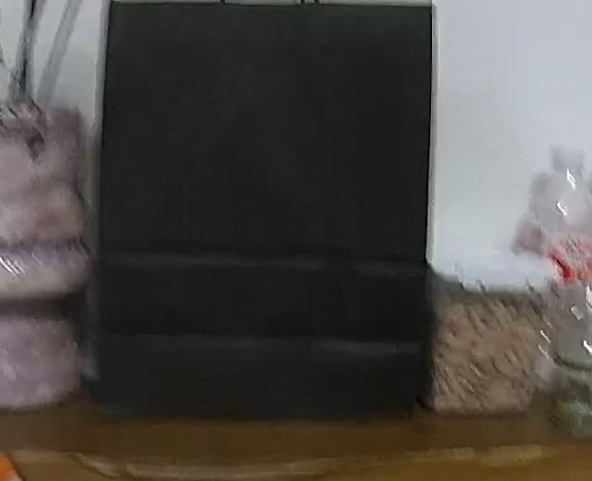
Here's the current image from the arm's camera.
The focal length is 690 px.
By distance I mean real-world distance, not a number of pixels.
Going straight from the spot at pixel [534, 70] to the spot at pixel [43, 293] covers 49.1 centimetres.
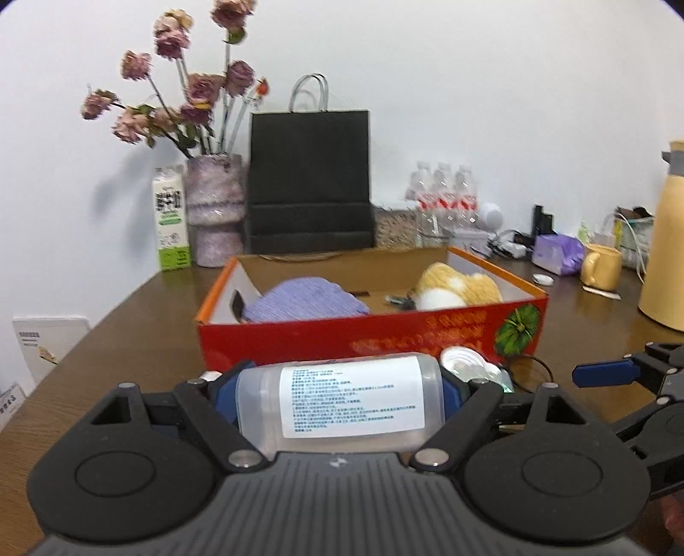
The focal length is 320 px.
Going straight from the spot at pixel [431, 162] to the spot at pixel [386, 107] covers 18.6 centimetres.
